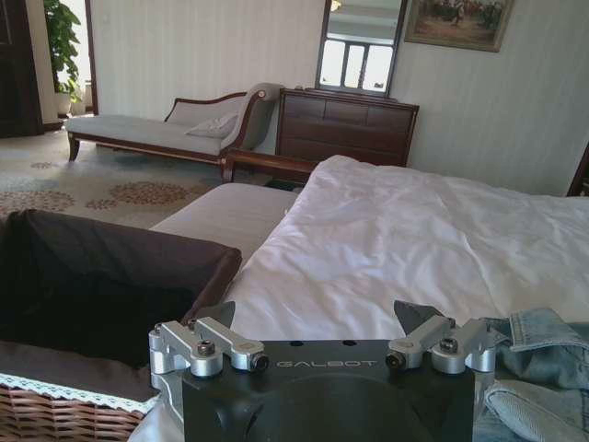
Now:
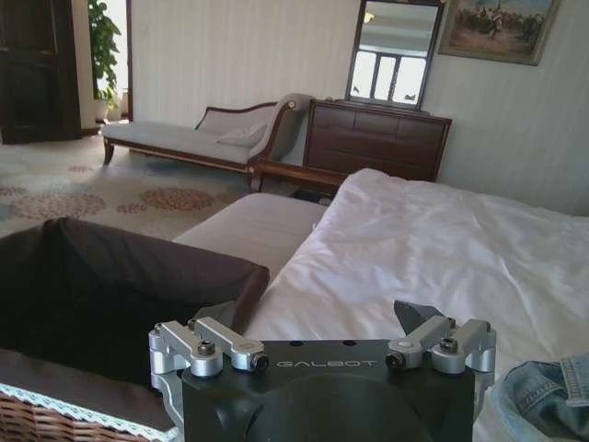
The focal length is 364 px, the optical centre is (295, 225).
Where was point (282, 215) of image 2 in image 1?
[256, 203]
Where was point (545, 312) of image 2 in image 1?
[501, 281]
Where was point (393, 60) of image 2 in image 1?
[362, 48]
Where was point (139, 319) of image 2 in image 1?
[114, 304]
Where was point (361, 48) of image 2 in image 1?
[329, 37]
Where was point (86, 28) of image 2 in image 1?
[41, 17]
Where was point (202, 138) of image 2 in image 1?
[172, 130]
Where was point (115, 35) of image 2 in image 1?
[74, 24]
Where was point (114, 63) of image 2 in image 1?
[75, 54]
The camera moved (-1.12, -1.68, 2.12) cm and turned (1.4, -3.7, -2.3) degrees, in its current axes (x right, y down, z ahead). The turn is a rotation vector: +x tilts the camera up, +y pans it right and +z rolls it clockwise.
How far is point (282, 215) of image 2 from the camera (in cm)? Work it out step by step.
In image 1: (256, 203)
Lens distortion: small
Without the rotation = (256, 203) rotated by (-1.4, 3.7, 2.3) degrees = (280, 211)
Shift in y = 211 − 215 = -4 px, too small to triangulate
Estimated depth ≈ 149.3 cm
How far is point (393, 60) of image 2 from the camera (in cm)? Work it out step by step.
In image 1: (362, 48)
Lens distortion: small
Without the rotation = (362, 48) rotated by (-1.4, 3.7, 2.3) degrees = (393, 60)
Shift in x = 393 − 393 = 0 px, too small to triangulate
Estimated depth ≈ 326.4 cm
